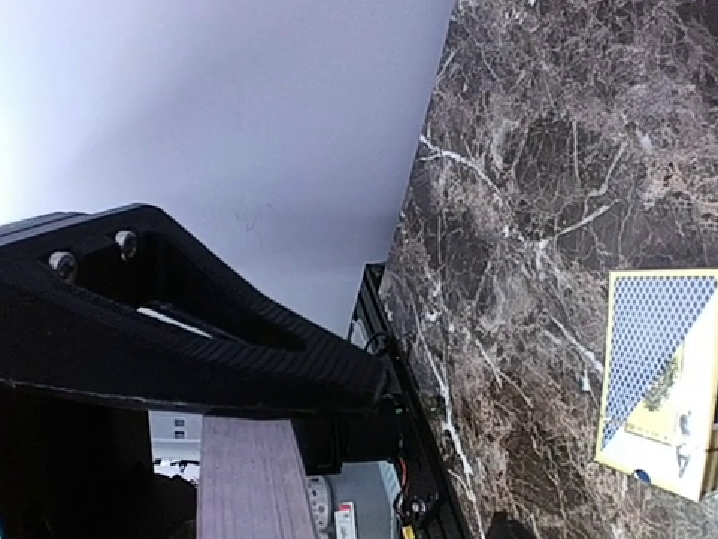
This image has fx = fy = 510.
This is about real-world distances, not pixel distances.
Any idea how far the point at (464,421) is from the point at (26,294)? Around 35.4cm.
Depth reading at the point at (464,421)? Around 37.8cm.
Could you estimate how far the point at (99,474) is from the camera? Around 12.4cm.
